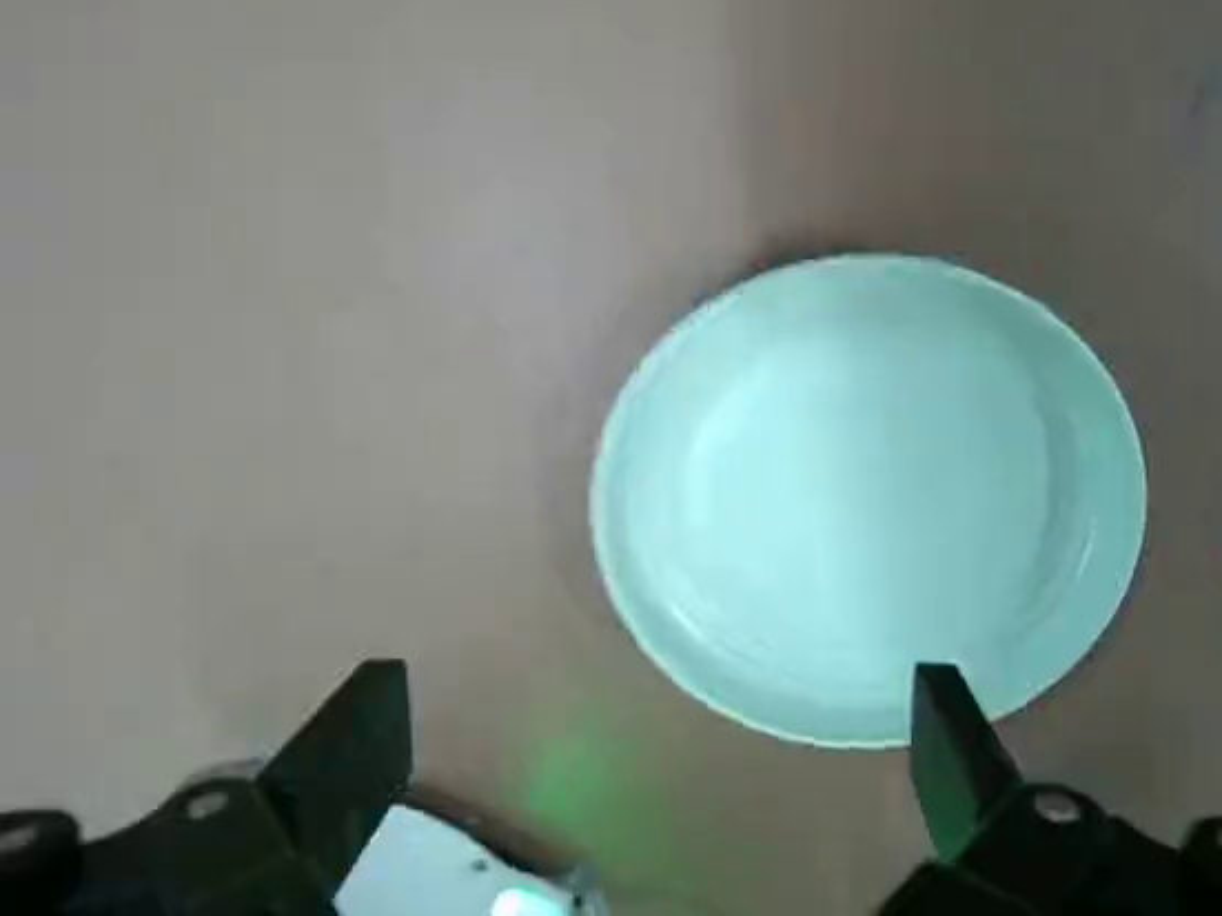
Is the breadth of the green plate smaller than 100 mm?
no
